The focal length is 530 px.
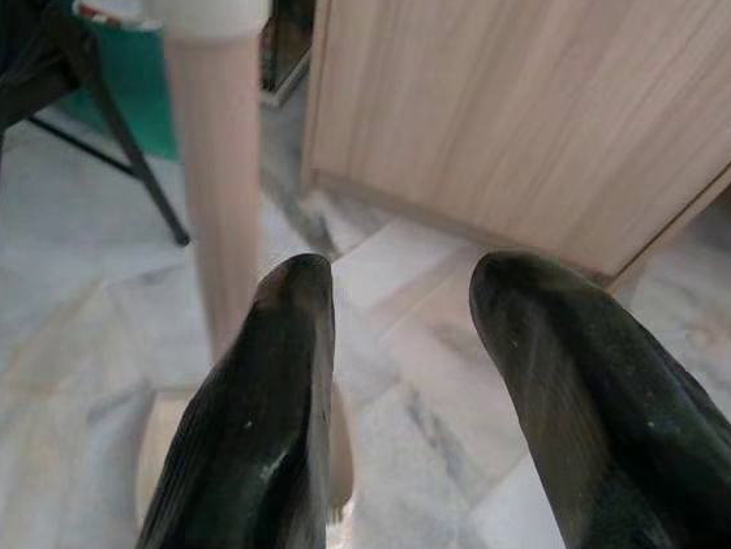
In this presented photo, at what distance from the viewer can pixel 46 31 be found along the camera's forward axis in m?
0.440

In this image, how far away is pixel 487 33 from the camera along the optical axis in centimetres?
63.1

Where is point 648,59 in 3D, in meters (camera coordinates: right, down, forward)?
(0.322, -0.245, 0.598)

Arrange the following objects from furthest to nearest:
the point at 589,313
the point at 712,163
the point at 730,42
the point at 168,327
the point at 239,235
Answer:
the point at 168,327 → the point at 712,163 → the point at 730,42 → the point at 239,235 → the point at 589,313

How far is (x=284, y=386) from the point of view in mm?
61

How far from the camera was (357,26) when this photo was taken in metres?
0.673

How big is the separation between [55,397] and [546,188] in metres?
0.742

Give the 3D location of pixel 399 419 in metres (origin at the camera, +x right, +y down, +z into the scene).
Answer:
(0.049, 0.207, 0.761)

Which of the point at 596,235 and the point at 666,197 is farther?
the point at 596,235

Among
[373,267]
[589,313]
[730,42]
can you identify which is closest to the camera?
[589,313]

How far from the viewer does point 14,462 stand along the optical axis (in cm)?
63.5

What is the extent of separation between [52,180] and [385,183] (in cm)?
56.7

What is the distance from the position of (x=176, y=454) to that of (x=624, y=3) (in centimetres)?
66.2

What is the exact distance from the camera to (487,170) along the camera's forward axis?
31.00 inches

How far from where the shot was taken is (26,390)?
27.13 inches

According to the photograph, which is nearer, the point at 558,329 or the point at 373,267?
the point at 558,329

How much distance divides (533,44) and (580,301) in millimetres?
641

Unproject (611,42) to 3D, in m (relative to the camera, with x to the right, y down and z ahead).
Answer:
(0.280, -0.264, 0.597)

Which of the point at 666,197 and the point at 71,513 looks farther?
the point at 666,197

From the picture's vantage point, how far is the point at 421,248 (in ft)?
3.087

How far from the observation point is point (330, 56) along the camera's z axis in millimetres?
721

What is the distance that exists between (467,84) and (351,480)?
0.517 m

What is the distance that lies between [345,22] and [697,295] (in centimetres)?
80.2
